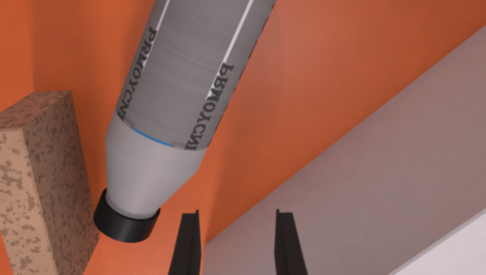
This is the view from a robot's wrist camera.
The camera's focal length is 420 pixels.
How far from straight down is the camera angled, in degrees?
22
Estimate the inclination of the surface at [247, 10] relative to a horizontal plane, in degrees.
32
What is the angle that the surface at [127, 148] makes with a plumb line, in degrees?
62
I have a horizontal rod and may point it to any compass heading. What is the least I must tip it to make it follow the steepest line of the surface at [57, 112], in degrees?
90
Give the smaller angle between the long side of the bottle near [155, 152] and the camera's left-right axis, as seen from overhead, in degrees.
65
